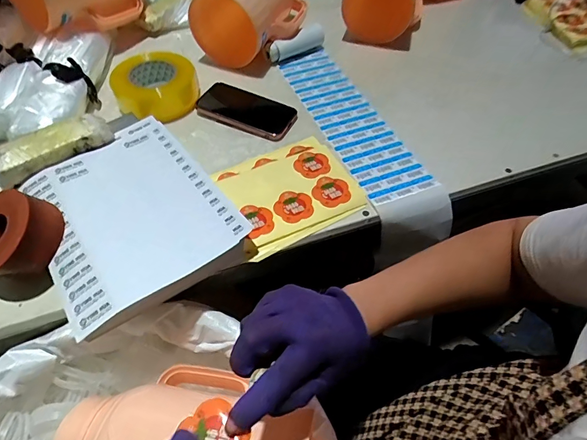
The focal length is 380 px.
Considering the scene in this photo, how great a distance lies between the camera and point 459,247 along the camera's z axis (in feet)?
1.344

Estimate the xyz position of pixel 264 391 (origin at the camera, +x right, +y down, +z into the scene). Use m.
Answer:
(-0.022, 0.129, 0.287)

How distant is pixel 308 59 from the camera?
0.745 m

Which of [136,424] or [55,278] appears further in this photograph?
[55,278]

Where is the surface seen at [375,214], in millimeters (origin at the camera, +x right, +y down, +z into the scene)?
(113, -8, 529)

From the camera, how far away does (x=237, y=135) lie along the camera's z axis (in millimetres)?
623

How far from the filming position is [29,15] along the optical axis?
66.2cm

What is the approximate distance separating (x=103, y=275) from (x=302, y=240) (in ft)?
0.795

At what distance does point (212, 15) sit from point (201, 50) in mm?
79

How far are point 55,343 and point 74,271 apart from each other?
0.304 ft

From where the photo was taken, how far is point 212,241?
46.2cm

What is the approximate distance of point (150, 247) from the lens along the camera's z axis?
458mm

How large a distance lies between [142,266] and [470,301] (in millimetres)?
367

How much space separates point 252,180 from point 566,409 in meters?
0.424

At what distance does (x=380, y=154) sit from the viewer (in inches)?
23.66

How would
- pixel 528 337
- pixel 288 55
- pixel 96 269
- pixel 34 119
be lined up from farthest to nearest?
pixel 288 55
pixel 528 337
pixel 34 119
pixel 96 269

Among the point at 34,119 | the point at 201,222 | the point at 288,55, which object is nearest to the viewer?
the point at 201,222

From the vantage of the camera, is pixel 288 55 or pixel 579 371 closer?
pixel 579 371

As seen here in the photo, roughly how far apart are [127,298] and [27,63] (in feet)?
1.602

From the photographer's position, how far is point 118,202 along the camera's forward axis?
495 mm

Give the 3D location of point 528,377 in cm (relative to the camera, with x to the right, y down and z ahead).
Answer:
(24.1, 16.2, 39.2)

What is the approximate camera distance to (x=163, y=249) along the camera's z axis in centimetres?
45.7

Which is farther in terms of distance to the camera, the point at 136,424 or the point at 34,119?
the point at 34,119
